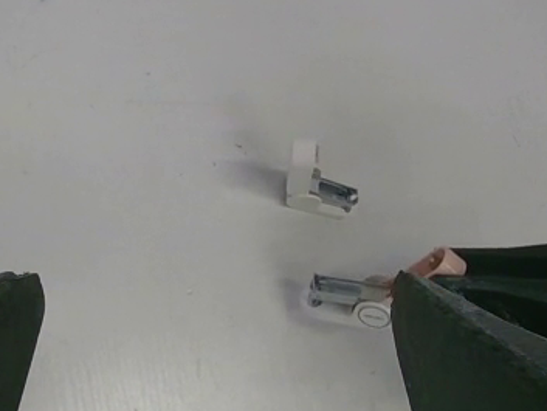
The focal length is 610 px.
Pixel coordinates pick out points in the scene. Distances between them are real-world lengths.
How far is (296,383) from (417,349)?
0.304 meters

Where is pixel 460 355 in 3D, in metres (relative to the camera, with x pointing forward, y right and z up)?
(0.110, 0.033, -0.026)

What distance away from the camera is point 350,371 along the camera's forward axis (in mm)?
449

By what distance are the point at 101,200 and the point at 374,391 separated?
241 mm

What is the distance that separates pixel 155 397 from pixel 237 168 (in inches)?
6.90

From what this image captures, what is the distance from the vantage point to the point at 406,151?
551 millimetres

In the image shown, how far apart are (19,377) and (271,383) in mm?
299

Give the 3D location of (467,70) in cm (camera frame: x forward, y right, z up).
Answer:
(63.1, 19.3, 13.5)

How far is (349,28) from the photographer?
0.565 m

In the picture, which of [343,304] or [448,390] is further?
[343,304]

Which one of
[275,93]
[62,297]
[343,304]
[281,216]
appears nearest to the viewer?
[62,297]

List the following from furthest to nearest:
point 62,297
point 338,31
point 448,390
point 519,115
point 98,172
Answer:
point 519,115 > point 338,31 > point 98,172 > point 62,297 > point 448,390

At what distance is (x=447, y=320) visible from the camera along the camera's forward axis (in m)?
0.116

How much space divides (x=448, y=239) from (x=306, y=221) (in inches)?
5.72

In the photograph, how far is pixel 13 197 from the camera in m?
0.363

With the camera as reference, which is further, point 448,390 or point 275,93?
point 275,93

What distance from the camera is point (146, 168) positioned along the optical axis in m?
0.416

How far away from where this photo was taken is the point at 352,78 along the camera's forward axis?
54.6cm

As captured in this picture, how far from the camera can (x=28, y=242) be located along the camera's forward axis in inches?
14.15

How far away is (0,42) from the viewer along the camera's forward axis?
39.1cm

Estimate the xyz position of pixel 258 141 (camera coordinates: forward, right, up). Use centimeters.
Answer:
(47.1, -1.3, 4.9)

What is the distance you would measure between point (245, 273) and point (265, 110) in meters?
0.135

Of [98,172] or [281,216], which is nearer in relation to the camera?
[98,172]
